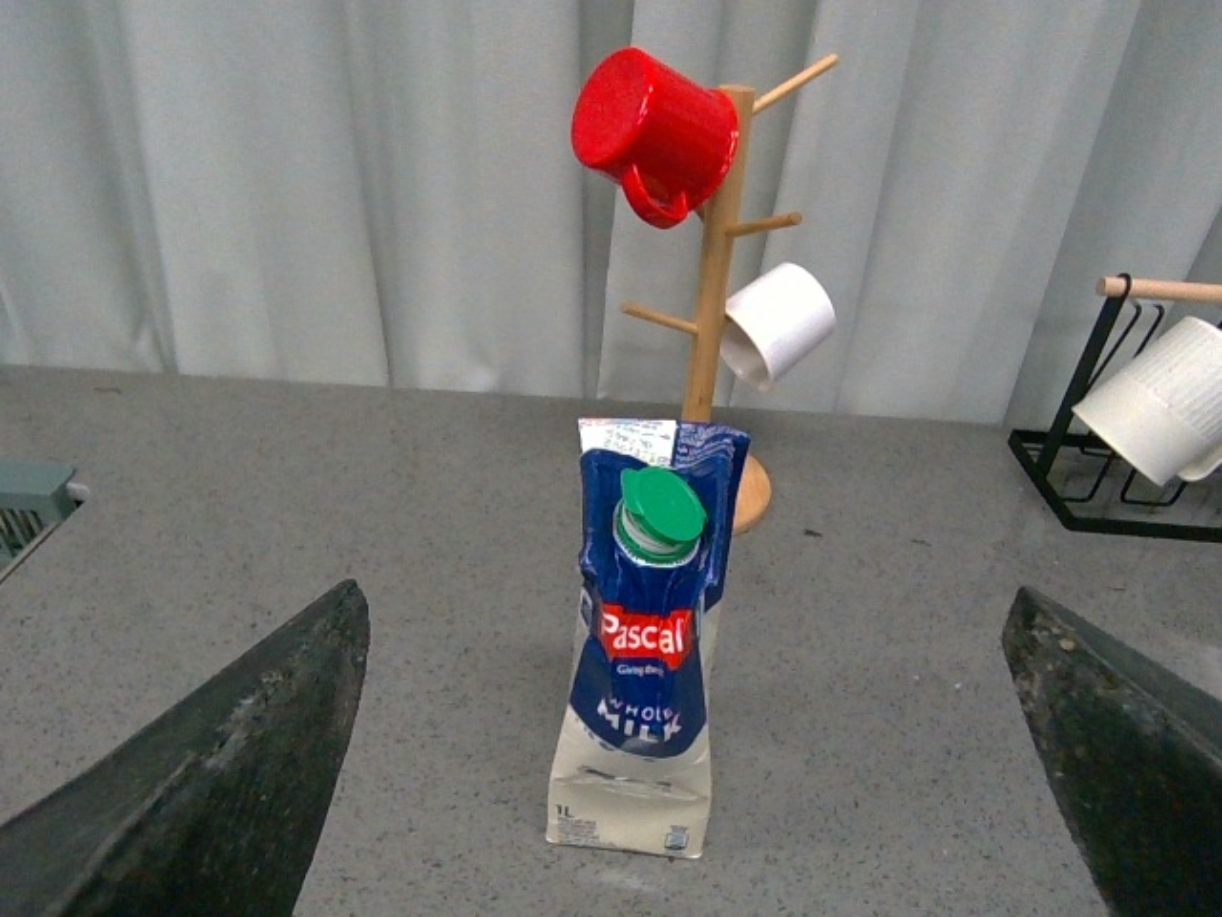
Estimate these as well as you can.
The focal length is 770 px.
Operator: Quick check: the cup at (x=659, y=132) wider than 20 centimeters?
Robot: No
